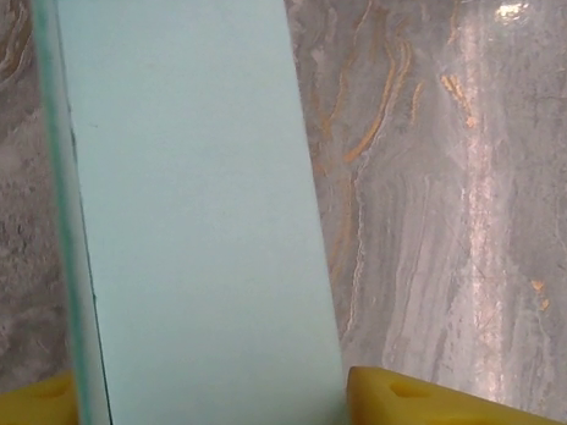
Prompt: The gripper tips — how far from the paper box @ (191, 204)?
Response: 40 millimeters

